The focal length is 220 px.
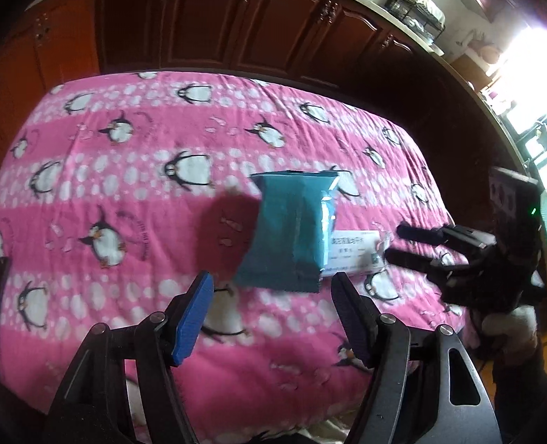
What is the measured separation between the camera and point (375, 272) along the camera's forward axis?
23.3 cm

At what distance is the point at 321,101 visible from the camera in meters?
0.343

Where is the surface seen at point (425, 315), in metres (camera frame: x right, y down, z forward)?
(0.188, 0.115, 0.200)

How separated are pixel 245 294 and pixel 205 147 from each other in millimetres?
163

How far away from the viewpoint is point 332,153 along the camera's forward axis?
0.292 meters

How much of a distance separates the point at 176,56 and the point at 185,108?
3.418 feet

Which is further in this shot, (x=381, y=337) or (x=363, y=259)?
(x=363, y=259)

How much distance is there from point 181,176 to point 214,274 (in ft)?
0.345

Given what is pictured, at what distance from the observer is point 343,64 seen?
1046mm

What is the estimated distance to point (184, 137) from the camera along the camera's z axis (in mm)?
223

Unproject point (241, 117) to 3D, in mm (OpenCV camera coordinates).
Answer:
(-43, -139, 261)

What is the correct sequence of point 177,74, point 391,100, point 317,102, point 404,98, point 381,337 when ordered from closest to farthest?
point 381,337
point 177,74
point 317,102
point 404,98
point 391,100

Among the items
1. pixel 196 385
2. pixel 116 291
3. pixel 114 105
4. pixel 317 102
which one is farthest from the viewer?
pixel 317 102

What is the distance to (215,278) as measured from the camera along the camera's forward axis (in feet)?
0.588

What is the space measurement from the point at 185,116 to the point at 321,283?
25.4 centimetres

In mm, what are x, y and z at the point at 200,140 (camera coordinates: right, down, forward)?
(-85, -95, 228)

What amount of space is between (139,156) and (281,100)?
22.5 cm

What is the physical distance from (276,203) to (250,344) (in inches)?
4.77

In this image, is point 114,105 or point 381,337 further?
point 114,105

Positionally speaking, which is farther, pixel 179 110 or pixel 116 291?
pixel 179 110

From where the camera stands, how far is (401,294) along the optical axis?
23.1 centimetres

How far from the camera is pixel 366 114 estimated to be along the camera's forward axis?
1.266 feet

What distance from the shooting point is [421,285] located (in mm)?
249
